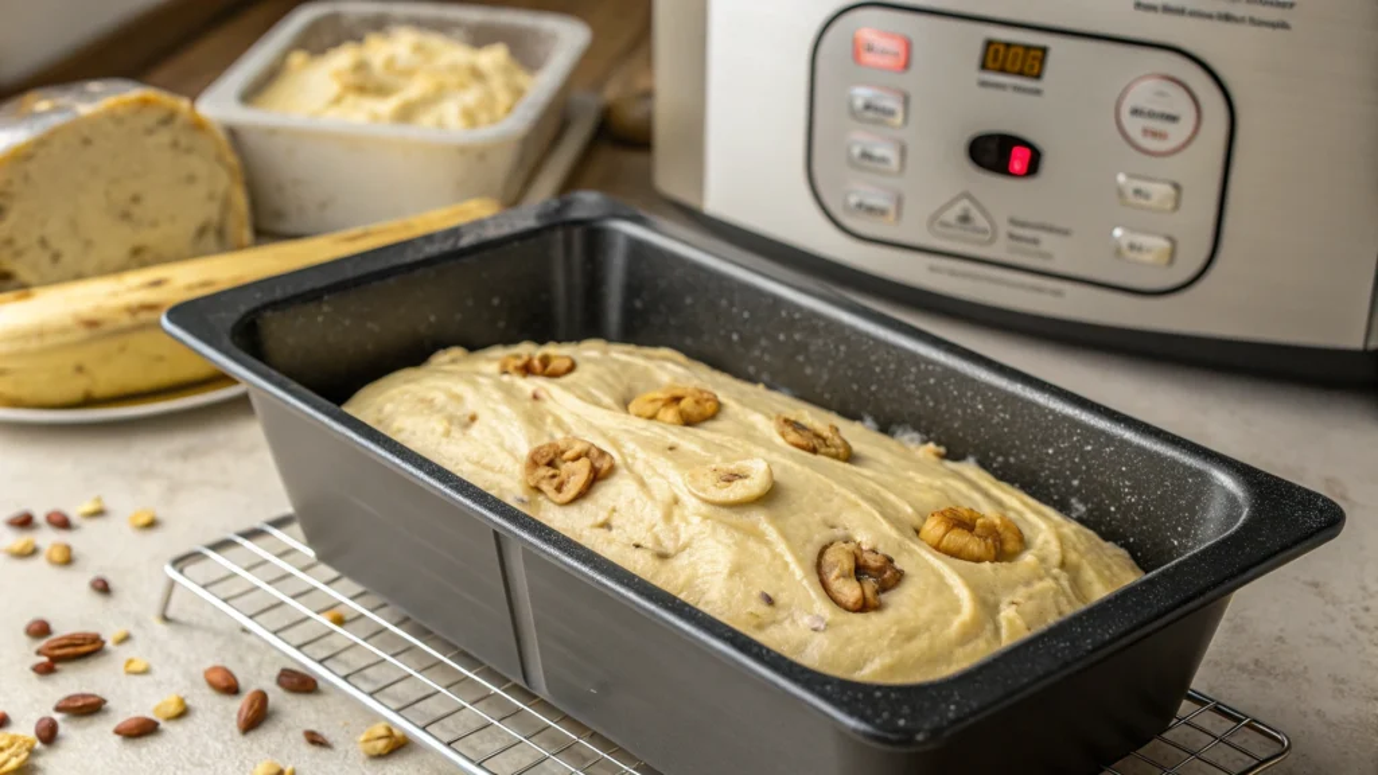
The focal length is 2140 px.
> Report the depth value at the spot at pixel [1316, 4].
0.611 m
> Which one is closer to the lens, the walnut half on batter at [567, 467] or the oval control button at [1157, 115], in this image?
The walnut half on batter
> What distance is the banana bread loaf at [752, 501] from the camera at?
0.537 m
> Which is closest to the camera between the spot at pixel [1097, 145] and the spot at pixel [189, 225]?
The spot at pixel [1097, 145]
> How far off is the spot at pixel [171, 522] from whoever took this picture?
0.647 m
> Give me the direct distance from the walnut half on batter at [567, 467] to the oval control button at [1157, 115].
0.221 m
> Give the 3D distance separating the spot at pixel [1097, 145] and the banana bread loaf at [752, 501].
0.196 m
